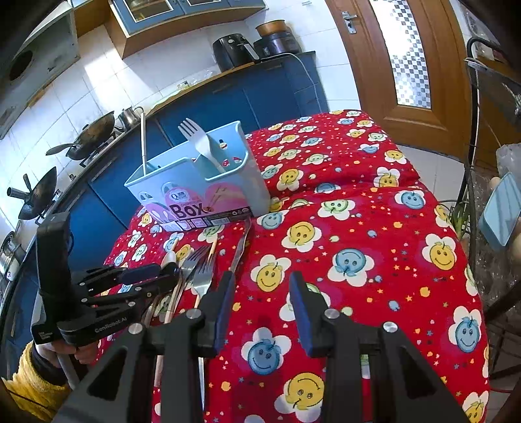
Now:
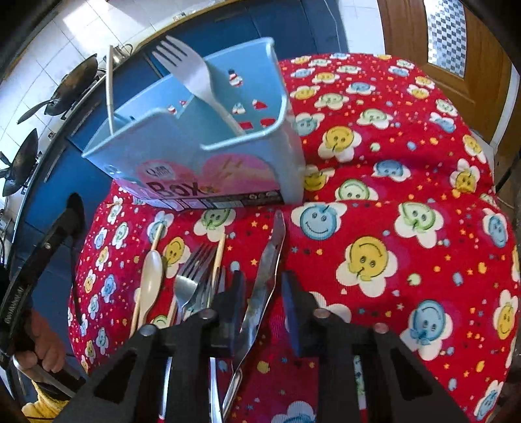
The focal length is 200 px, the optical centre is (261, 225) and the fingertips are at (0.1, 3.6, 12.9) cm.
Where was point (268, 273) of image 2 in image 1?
[241, 250]
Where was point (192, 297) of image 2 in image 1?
[192, 271]
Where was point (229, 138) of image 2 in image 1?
[219, 174]
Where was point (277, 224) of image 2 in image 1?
[247, 225]
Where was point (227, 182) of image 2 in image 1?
[219, 203]
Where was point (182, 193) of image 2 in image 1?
[191, 213]
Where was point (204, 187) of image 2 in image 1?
[205, 207]
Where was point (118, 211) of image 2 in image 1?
[137, 238]
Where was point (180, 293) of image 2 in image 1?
[184, 272]
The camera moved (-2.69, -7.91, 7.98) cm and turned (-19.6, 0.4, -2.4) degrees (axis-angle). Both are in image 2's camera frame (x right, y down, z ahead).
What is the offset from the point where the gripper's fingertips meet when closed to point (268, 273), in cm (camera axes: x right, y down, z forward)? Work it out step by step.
Match in image 1: (241, 250)
Lens distortion: small
With the camera's turn undone = (241, 250) rotated by (19.6, -0.4, 2.4) degrees = (240, 180)
Shift in y = 180 - 273 = -93 px
Pixels from centre = 180 - 225 = -45 px
Depth = (focal length * move down - pixels from centre * move ahead) / shift = (200 * (-7.91) - (-45) * 7.98) / (-93) = (-1582 - (-359.1)) / (-93) = -1222.9 / (-93) = 13.1 cm
Right of the camera = (x - centre x) * depth / focal length = (268 - 261) * 13.1 / 200 = 0.5 cm
Down from the camera = (y - centre y) * depth / focal length = (273 - 225) * 13.1 / 200 = 3.1 cm
From the fingertips = (right, down, depth) - fingertips = (0.5, 3.1, 13.1) - (0.1, 3.6, 12.9) = (0.4, -0.5, 0.2) cm
Would closing now pinch that exact spot? yes
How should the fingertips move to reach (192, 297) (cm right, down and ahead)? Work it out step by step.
Match in image 1: (192, 271)
Lens distortion: small
With the camera's turn undone = (192, 271) rotated by (19.6, -0.4, 2.4) degrees = (191, 199)
Shift in y = 199 - 297 = -98 px
Pixels from centre = 199 - 225 = -26 px
Depth = (focal length * move down - pixels from centre * move ahead) / shift = (200 * (-7.91) - (-26) * 7.98) / (-98) = (-1582 - (-207.48)) / (-98) = -1374.52 / (-98) = 14.0 cm
Right of the camera ~ -5.3 cm
Down from the camera ~ 5.5 cm
From the fingertips = (right, down, depth) - fingertips = (-5.3, 5.5, 14.0) - (0.1, 3.6, 12.9) = (-5.4, 1.9, 1.1) cm
Would closing now pinch that exact spot? no
